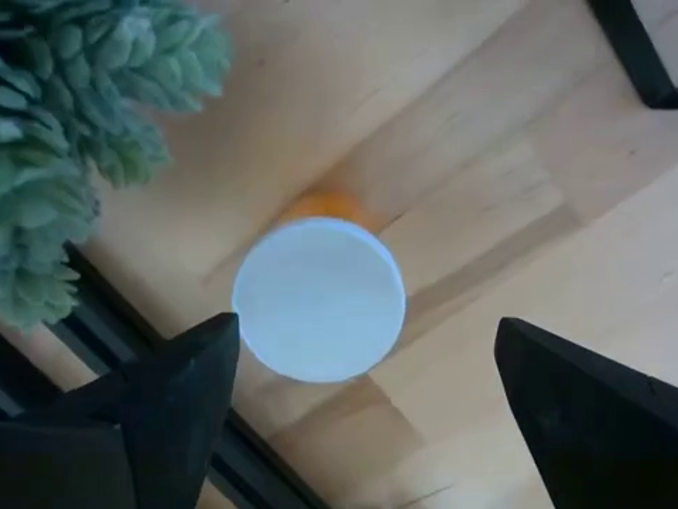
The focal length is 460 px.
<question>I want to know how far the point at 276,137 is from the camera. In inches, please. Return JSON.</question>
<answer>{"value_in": 6.6}</answer>
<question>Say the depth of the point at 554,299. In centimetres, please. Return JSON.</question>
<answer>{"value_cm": 18.8}</answer>
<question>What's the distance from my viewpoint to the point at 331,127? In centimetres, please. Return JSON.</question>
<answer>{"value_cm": 16.6}</answer>
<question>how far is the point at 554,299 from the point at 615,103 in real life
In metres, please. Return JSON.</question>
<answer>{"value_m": 0.076}</answer>
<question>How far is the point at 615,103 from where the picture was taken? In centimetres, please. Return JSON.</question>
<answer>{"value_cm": 16.6}</answer>
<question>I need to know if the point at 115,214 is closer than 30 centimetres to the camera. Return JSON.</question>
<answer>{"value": true}</answer>
